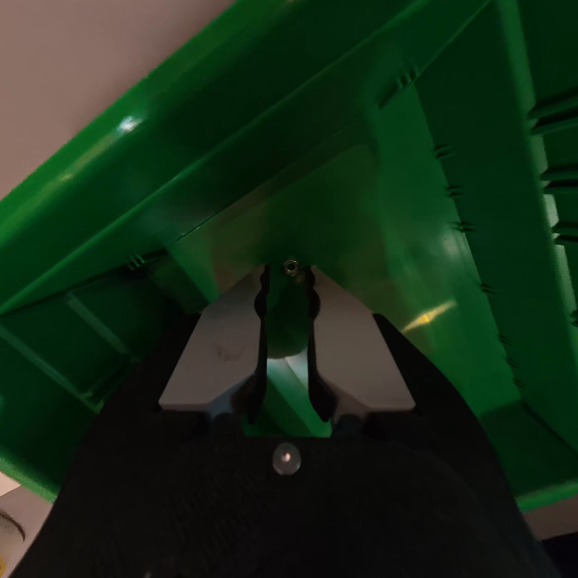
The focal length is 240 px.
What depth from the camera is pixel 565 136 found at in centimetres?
8.1

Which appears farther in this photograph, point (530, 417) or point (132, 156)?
point (530, 417)

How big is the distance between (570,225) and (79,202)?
16.2 centimetres

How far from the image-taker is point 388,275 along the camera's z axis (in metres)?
0.160

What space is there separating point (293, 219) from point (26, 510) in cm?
38.9

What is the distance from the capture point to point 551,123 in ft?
0.271

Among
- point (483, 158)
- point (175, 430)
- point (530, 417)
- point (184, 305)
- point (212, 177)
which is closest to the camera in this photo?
point (175, 430)

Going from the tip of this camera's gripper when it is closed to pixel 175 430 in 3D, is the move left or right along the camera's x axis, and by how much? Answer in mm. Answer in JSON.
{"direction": "left", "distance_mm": 27}

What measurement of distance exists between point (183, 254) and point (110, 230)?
7.9 centimetres

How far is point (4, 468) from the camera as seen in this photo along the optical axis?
7.3cm

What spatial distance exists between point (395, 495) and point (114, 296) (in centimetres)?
14.4

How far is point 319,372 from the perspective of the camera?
0.234 ft

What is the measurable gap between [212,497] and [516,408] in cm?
26.7

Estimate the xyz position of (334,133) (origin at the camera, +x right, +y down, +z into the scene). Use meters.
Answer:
(0.024, -0.083, 0.130)

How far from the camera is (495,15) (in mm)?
79

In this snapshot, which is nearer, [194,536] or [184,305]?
[194,536]

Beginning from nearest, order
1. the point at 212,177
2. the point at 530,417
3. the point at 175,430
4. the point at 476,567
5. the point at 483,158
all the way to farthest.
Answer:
the point at 476,567 < the point at 175,430 < the point at 212,177 < the point at 483,158 < the point at 530,417

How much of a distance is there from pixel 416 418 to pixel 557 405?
184 millimetres

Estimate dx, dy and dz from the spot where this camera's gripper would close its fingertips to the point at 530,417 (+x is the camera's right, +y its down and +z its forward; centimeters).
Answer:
(19.8, 11.9, 4.6)

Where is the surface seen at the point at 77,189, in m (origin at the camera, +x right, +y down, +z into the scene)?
(-0.043, -0.020, 0.049)

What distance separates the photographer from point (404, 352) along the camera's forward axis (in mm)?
79

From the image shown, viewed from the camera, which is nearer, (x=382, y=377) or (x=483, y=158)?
(x=382, y=377)

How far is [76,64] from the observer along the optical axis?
0.121 m

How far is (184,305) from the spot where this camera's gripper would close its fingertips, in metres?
0.077

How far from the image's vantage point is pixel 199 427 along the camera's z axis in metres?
0.061

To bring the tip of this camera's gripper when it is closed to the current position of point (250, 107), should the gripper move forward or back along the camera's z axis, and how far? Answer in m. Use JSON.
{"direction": "back", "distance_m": 0.094}

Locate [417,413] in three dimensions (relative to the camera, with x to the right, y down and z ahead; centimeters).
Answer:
(3.3, 3.2, 6.2)
